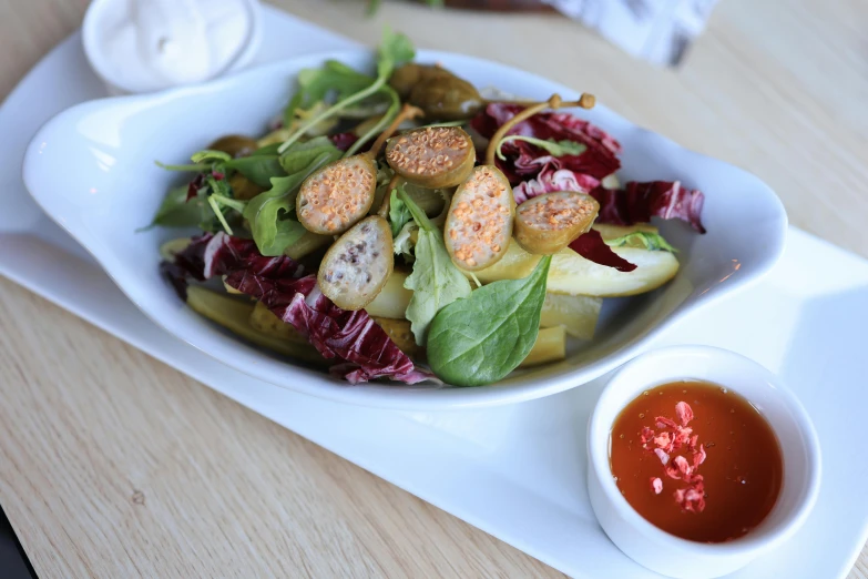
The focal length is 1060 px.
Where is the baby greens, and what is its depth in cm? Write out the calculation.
Pixel: (430, 274)
Edge pixels: (401, 189), (424, 343)
Apparent size = √((424 − 401)² + (343 − 189)²) = 156 px
Physical size ≈ 4.5 cm
Depth = focal length × physical size / apparent size = 1060 × 4.5 / 156 = 30.6 cm
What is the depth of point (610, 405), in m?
0.306
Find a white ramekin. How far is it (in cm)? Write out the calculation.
Pixel: (765, 402)
Edge pixels: (639, 561), (763, 368)
Apparent size = √((763 − 639)² + (561 − 368)²) = 229 px
Physical size ≈ 6.5 cm
Depth = focal length × physical size / apparent size = 1060 × 6.5 / 229 = 30.1 cm
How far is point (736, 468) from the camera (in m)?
0.304
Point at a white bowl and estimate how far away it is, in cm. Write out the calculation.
Pixel: (184, 122)
Edge pixels: (23, 172), (766, 266)
Apparent size = √((766 − 23)² + (266 − 172)²) = 749 px
Physical size ≈ 23.5 cm
Depth = focal length × physical size / apparent size = 1060 × 23.5 / 749 = 33.3 cm
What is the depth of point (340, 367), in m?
0.319
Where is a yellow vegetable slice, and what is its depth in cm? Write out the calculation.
Pixel: (588, 272)
Edge pixels: (468, 272), (676, 272)
Apparent size = 676 − 468 = 208 px
Physical size ≈ 6.3 cm
Depth = focal length × physical size / apparent size = 1060 × 6.3 / 208 = 32.1 cm
